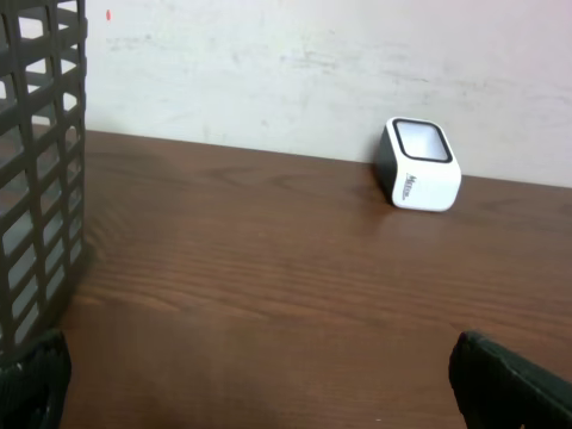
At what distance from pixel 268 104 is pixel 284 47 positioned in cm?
8.1

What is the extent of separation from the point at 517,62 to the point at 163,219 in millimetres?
529

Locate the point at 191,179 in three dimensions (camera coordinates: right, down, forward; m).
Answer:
(-0.122, -0.045, 0.491)

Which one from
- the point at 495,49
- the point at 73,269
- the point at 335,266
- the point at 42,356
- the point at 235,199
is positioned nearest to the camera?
the point at 42,356

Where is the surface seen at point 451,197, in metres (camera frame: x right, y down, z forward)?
(0.211, -0.022, 0.512)

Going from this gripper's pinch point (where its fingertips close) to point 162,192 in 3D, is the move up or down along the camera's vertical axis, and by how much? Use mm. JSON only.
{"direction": "up", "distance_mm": 60}

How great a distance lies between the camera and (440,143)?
53.4 cm

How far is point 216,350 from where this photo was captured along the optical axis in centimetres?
28.5

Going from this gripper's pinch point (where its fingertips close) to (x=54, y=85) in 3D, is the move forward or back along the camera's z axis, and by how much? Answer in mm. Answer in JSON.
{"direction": "forward", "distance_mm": 105}

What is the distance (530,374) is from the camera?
73mm

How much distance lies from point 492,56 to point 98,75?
552mm

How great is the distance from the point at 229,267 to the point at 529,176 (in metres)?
0.56

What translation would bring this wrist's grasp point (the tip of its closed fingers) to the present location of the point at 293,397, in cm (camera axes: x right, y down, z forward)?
(1.2, 9.2, 17.1)

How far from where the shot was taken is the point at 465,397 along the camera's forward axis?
0.303ft

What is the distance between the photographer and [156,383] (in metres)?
0.26

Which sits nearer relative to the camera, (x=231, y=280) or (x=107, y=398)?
(x=107, y=398)

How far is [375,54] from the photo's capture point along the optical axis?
540mm

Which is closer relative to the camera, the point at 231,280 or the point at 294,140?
the point at 231,280

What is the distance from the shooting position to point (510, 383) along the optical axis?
0.08m

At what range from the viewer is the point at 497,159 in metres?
0.64

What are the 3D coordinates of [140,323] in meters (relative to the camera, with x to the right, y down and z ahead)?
(-0.114, 0.085, 0.293)

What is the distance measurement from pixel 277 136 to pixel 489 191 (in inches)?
13.25

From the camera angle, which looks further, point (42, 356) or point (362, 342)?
point (362, 342)

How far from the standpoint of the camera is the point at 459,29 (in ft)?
1.74

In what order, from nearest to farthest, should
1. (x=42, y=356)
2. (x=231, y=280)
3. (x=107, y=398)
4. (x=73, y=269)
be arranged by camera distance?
1. (x=42, y=356)
2. (x=107, y=398)
3. (x=73, y=269)
4. (x=231, y=280)

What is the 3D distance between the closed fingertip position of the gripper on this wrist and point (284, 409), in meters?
0.19

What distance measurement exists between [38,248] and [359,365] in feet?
0.78
